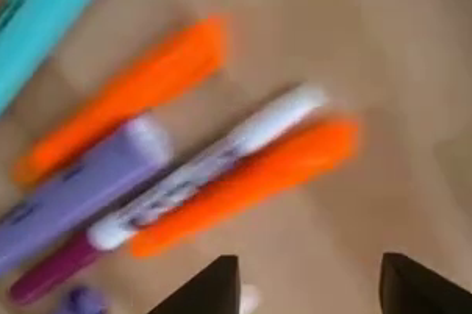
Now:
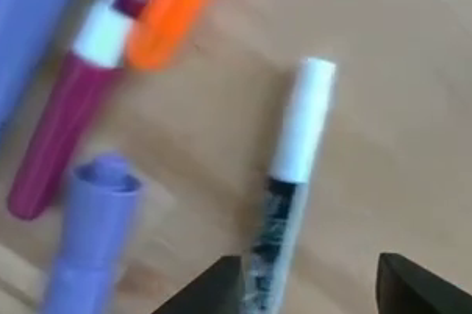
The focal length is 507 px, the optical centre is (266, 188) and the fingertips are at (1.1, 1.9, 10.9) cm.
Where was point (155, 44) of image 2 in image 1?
[147, 247]
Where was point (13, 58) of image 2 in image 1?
[48, 227]
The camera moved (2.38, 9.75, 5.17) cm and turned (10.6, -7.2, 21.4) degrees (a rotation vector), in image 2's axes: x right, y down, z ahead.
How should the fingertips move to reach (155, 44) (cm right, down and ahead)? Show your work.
Match in image 1: (147, 247)
Lens distortion: small
Without the rotation = (147, 247) rotated by (-10.6, 7.2, -21.4) degrees = (255, 371)
Shift in y = 371 - 44 = 327 px
Pixels from centre = 371 - 188 = 183 px
Depth = (focal length * move down - pixels from centre * move ahead) / shift = (507 * 9.75 - 183 * 5.17) / 327 = (4943.25 - 946.11) / 327 = 3997.14 / 327 = 12.2 cm
Right of the camera = (x - centre x) * depth / focal length = (155 - 266) * 12.2 / 507 = -2.7 cm
Down from the camera = (y - centre y) * depth / focal length = (44 - 188) * 12.2 / 507 = -3.5 cm
Offset = (right, down, depth) - fingertips = (-2.7, -3.5, 12.2) - (1.1, 1.9, 10.9) = (-3.8, -5.4, 1.3) cm
Between the fingers? no
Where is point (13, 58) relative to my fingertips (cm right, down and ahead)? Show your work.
Match in image 1: (48, 227)
Lens distortion: small
Without the rotation = (48, 227) rotated by (-10.6, 7.2, -21.4) degrees = (157, 385)
Shift in y = 385 - 58 = 327 px
Pixels from centre = 385 - 188 = 197 px
Depth = (focal length * move down - pixels from centre * move ahead) / shift = (507 * 9.75 - 197 * 5.17) / 327 = (4943.25 - 1018.49) / 327 = 3924.76 / 327 = 12.0 cm
Right of the camera = (x - centre x) * depth / focal length = (13 - 266) * 12.0 / 507 = -6.0 cm
Down from the camera = (y - centre y) * depth / focal length = (58 - 188) * 12.0 / 507 = -3.1 cm
Offset = (right, down, depth) - fingertips = (-6.0, -3.1, 12.0) - (1.1, 1.9, 10.9) = (-7.1, -5.0, 1.1) cm
Between the fingers? no
